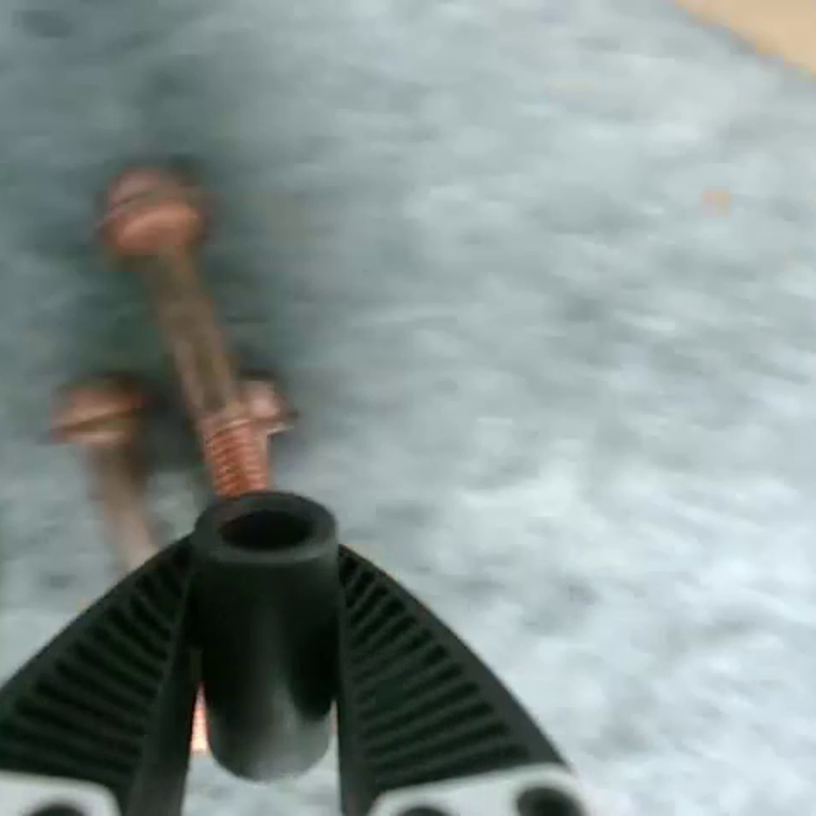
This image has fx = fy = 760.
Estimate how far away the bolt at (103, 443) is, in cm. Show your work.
True size ~ 3.1 cm
Opposite edges: (98, 379), (111, 540)
Size in pixels = sqrt((111 - 98)**2 + (540 - 379)**2) = 162 px
Distance = focal length * true size / size in pixels = 760 * 3.1 / 162 = 14.5 cm
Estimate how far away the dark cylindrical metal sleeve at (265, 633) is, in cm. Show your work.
True size ~ 4.1 cm
Opposite edges: (265, 492), (265, 779)
Size in pixels = 779 - 492 = 287 px
Distance = focal length * true size / size in pixels = 760 * 4.1 / 287 = 10.9 cm
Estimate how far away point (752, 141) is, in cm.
14.4
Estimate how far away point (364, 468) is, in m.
0.15
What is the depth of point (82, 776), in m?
0.08
